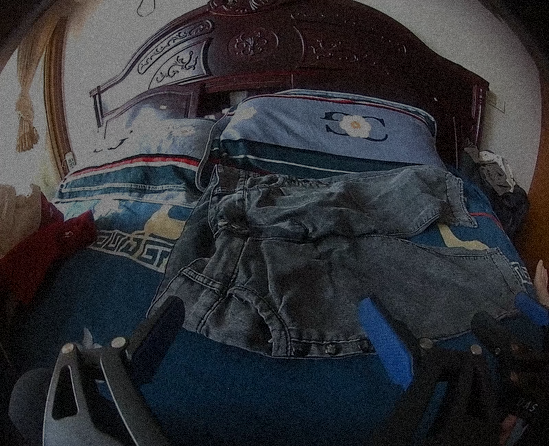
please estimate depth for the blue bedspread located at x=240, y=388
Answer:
0.150 m
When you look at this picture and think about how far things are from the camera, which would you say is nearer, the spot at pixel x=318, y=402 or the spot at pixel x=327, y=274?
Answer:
the spot at pixel x=318, y=402
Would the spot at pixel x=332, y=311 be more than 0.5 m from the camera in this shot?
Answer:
no
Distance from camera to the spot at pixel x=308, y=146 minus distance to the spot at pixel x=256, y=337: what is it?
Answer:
0.295 m
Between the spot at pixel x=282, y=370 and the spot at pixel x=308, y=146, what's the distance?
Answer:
0.462 m
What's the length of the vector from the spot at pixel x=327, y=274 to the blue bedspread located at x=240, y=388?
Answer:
0.164 m
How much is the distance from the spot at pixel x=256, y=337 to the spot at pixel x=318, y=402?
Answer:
0.085 m
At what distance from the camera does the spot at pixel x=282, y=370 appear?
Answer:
0.165 m
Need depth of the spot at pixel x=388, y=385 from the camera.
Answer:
0.140 m
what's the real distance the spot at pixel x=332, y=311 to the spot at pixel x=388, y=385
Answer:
0.105 m
